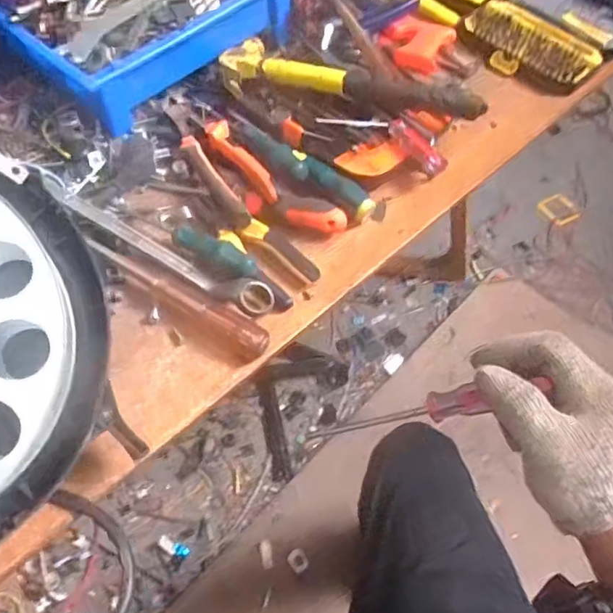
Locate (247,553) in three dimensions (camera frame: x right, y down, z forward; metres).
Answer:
(-0.112, 0.464, 1.049)

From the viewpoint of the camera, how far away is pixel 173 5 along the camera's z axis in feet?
2.038

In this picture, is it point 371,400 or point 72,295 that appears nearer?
point 72,295

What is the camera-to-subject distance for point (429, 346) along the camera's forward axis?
132.7 centimetres

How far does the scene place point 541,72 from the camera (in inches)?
27.59

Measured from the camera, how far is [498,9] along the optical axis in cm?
76.2

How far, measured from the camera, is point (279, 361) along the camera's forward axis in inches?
50.15

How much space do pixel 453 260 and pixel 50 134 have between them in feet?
3.471

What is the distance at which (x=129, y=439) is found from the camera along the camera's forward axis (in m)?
0.390

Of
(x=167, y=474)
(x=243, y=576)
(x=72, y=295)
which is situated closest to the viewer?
(x=72, y=295)

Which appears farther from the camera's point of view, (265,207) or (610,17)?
(610,17)

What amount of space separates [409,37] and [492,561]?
0.601m

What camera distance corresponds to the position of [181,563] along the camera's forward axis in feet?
3.452

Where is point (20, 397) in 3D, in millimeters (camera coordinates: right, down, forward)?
(-182, 58, 356)

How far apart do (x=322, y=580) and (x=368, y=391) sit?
42.6 centimetres

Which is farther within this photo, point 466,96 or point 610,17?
point 610,17

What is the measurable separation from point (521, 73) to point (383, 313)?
0.776m

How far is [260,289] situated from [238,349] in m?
0.069

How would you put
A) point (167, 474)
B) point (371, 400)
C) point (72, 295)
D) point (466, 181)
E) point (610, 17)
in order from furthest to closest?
point (371, 400), point (167, 474), point (610, 17), point (466, 181), point (72, 295)

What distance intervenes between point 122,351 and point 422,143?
0.370 m

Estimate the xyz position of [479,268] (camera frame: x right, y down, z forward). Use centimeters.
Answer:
(46.6, -10.4, 147.6)

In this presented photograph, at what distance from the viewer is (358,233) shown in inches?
22.31

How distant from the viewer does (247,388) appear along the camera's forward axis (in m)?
1.252
